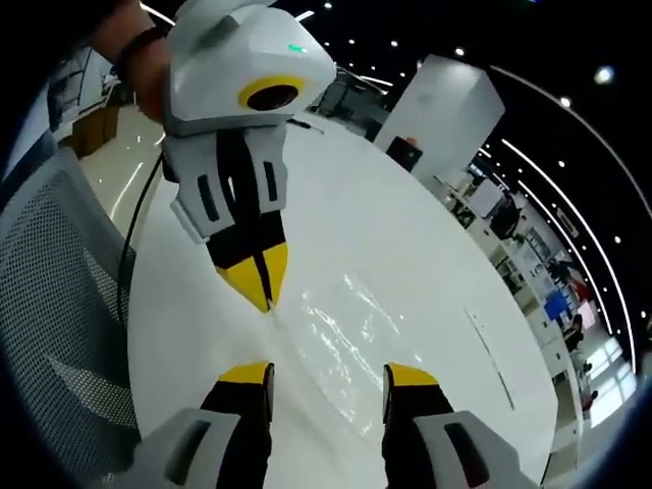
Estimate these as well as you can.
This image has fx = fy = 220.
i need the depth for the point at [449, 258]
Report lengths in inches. 23.1 in
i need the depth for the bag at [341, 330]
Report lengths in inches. 9.8 in
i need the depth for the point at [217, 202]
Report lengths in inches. 4.2 in
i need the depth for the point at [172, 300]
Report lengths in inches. 6.9 in
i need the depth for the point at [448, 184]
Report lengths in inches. 68.1 in
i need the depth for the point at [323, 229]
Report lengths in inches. 14.7 in
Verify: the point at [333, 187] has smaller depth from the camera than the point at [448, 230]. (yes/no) Yes
